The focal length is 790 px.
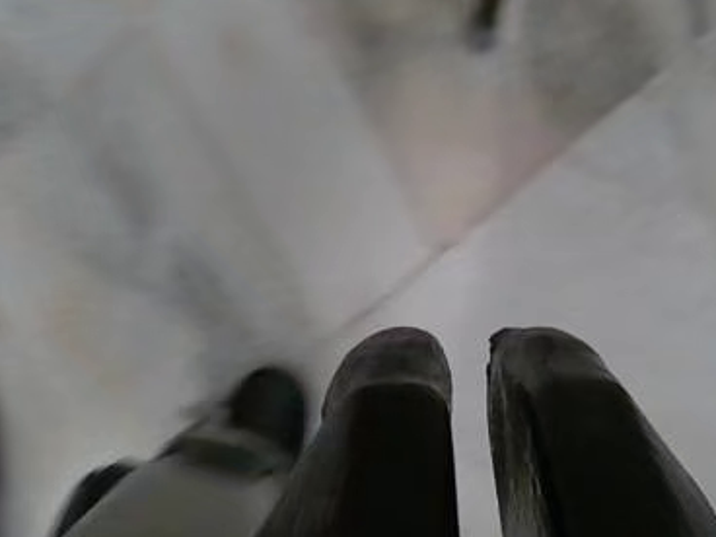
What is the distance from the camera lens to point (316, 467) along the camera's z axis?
0.07 m

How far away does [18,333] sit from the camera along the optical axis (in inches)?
25.96

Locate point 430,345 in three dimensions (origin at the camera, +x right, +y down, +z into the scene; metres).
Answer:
(0.008, 0.009, 0.087)

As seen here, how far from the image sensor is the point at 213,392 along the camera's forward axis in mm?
654

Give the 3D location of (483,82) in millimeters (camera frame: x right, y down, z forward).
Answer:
(103, -151, 639)

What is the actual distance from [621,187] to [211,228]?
0.34 m

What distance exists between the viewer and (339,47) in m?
0.64

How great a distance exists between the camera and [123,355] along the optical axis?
656 mm

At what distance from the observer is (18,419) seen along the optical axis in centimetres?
66.1

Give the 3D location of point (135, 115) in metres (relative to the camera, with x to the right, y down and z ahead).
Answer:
(-0.177, -0.121, 0.652)

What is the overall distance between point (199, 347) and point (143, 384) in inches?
2.17

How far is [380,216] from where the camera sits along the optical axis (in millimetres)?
645

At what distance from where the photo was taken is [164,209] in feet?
2.14

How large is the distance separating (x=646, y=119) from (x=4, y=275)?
0.54 m

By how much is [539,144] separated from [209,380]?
332mm

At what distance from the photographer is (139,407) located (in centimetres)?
65.7

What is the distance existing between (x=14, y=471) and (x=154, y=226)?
0.761ft

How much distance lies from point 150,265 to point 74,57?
0.576 ft
